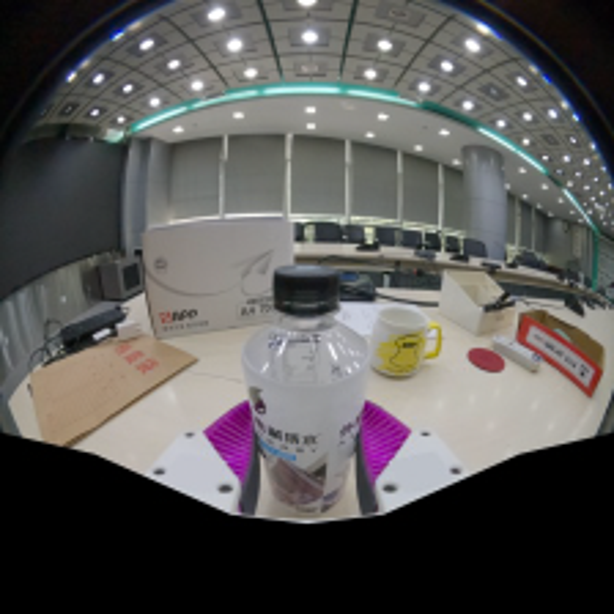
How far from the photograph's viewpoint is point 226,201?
4568mm

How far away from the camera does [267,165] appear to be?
14.598 ft

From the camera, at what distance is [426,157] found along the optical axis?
15.696ft

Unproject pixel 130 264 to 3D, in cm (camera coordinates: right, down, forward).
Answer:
(-286.1, -66.0, 300.2)

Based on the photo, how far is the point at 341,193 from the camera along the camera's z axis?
4942 mm

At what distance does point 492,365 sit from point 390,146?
19.749 ft

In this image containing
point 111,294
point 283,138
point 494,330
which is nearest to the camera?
point 494,330

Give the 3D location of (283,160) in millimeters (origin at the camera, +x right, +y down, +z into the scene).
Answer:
(-536, -3134, 4468)

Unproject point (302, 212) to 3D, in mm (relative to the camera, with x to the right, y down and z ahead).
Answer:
(-124, -2038, 4969)

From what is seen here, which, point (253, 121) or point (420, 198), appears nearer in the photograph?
point (253, 121)

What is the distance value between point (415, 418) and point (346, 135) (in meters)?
5.570

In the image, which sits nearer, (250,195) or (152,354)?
(152,354)

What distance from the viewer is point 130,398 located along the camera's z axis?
24.3cm

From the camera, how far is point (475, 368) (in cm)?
33.6

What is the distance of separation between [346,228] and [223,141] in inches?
133.56

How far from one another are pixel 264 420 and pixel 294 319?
46mm

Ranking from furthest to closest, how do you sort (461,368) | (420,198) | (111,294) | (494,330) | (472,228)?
(420,198), (472,228), (111,294), (494,330), (461,368)

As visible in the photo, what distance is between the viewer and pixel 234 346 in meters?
0.415

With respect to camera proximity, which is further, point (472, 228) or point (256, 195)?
point (256, 195)

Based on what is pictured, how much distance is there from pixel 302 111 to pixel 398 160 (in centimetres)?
293.2

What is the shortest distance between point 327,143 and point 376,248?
4.039 m

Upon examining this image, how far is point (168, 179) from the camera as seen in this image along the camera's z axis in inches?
156.14

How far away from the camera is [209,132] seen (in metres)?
3.614
